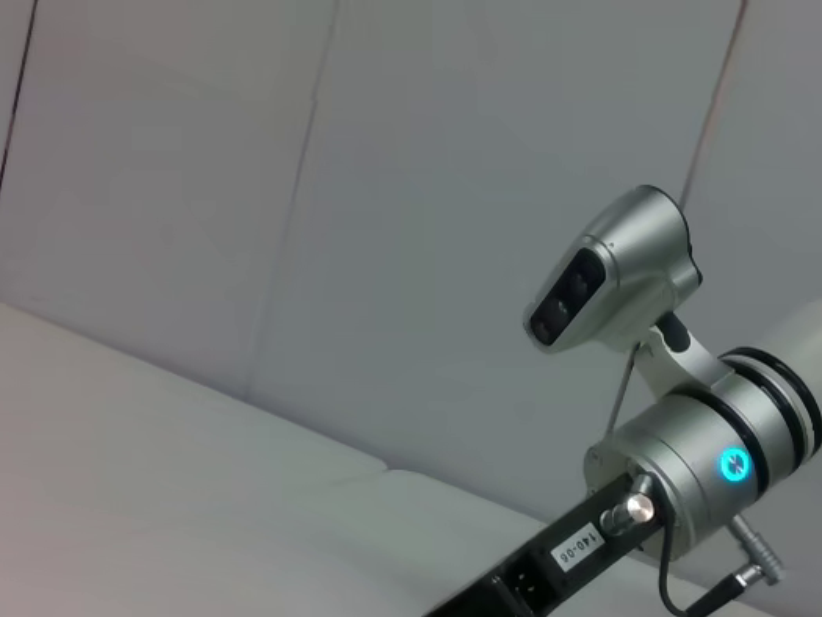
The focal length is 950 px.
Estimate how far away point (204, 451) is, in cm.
81.0
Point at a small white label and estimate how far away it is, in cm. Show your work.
Location: (573, 552)
Edges: (556, 563), (598, 532)
Apparent size = sqrt((598 - 556)^2 + (563 - 532)^2) = 52 px
Real size: about 2.3 cm
Depth = focal length * real size / apparent size = 950 * 2.3 / 52 = 42.0 cm
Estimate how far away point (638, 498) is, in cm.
41.5
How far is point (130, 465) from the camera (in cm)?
72.7
